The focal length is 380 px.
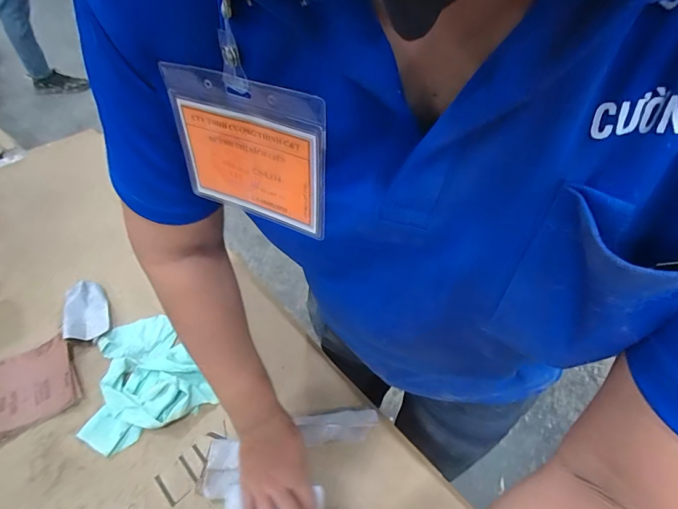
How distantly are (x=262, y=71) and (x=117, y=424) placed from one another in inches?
21.14

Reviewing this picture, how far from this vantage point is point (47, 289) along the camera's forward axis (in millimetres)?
716

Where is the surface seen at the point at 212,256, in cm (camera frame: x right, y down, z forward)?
(-12.4, 0.2, 37.6)

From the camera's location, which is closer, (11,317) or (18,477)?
(18,477)

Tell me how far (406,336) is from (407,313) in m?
0.040

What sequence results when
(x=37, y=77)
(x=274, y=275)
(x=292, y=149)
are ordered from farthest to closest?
(x=37, y=77) > (x=274, y=275) > (x=292, y=149)

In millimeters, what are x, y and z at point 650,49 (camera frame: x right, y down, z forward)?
(98, -64, 120)

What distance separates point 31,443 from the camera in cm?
50.7

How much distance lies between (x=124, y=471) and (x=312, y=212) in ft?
1.604

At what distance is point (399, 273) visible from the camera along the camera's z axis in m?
0.228

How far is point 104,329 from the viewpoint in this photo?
602 mm

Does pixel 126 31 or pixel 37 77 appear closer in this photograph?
pixel 126 31

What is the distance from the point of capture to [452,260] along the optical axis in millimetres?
198

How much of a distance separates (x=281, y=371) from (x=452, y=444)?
286 millimetres

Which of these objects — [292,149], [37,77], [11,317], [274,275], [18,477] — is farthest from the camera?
[37,77]

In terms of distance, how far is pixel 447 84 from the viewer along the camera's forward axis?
0.599 feet

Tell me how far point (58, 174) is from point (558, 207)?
970 millimetres

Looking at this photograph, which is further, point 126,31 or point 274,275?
point 274,275

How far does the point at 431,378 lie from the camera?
14.48 inches

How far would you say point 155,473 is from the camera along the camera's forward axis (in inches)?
19.56

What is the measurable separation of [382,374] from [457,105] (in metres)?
0.348

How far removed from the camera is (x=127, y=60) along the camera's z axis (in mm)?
206

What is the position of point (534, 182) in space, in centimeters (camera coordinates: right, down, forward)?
(7.7, -2.8, 15.1)
